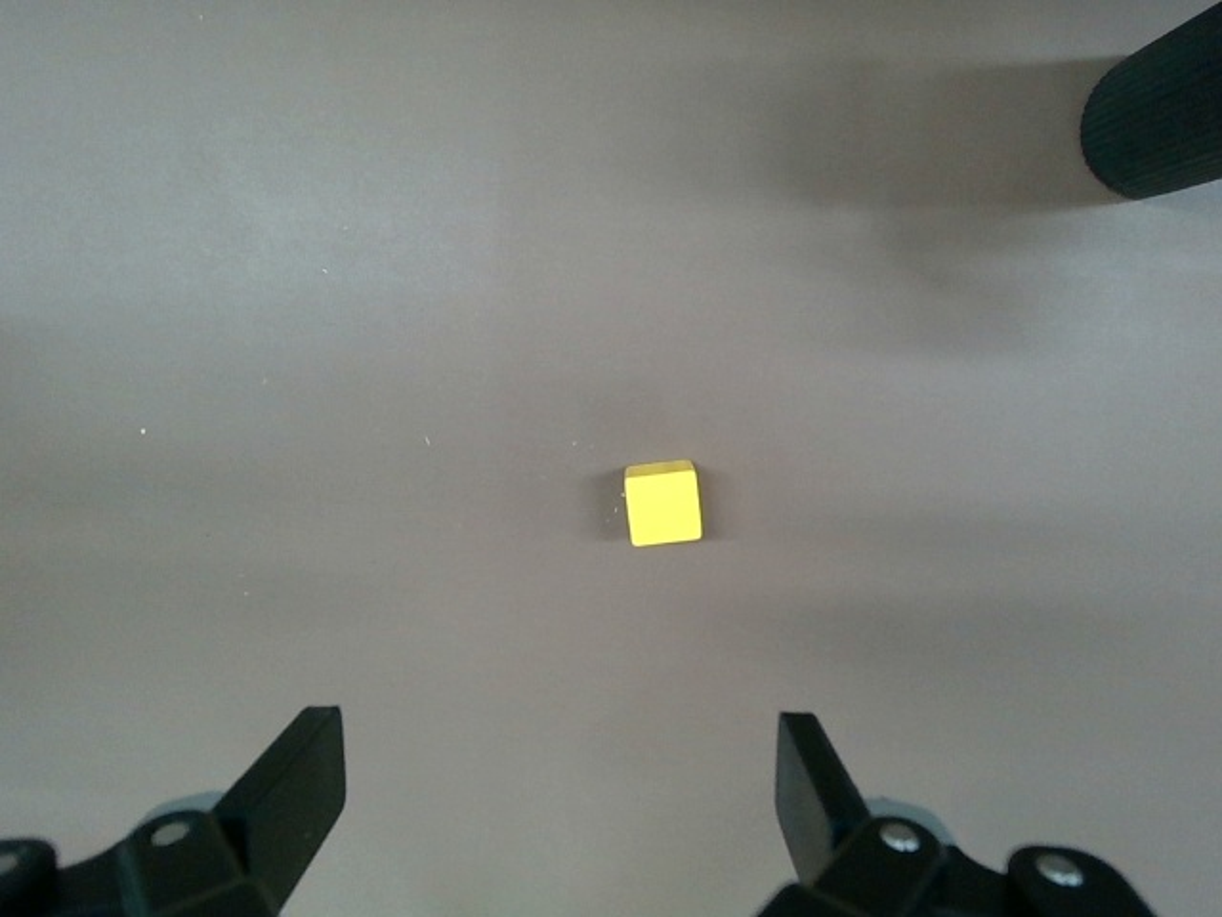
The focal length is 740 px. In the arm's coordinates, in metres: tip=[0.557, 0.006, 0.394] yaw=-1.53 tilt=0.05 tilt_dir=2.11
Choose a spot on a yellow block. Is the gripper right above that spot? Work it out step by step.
Yellow block: at (659, 491)
Spot straight below the gripper: (617, 467)
Error right in the picture ≈ 0.031 m
Error up in the picture ≈ -0.009 m
Picture right, in the arm's axes = (cos(yaw), sin(yaw)) = (cos(-1.53), sin(-1.53)) = (0.041, -0.999)
Picture up, in the arm's axes = (-sin(yaw), cos(yaw)) = (0.999, 0.041)
Move = error right * picture right + error up * picture up = 0.031 * (0.041, -0.999) + (-0.009) * (0.999, 0.041) = (-0.008, -0.031) m
New position = tip + move = (0.557, 0.006) + (-0.008, -0.031) = (0.549, -0.025) m
Length of the move = sqrt((-0.008)^2 + (-0.031)^2) = 0.032 m
Lined up (within 0.02 m)? 0.032 >= 0.02, so no
